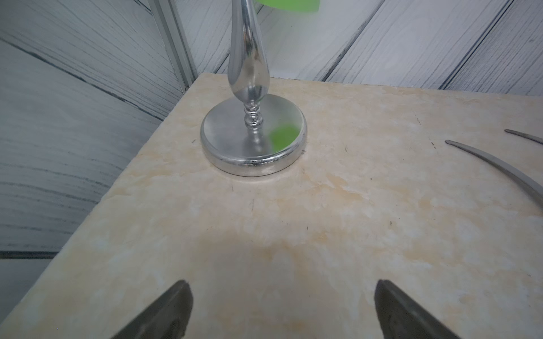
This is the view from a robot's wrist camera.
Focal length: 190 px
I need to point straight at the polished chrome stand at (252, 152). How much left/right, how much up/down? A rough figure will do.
0.03 m to the left and 0.02 m up should do it.
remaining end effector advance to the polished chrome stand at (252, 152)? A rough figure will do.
0.14 m along the approach axis.
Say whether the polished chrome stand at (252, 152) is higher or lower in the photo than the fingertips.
In the photo, the polished chrome stand at (252, 152) appears higher than the fingertips.
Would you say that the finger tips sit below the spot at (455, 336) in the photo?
No.
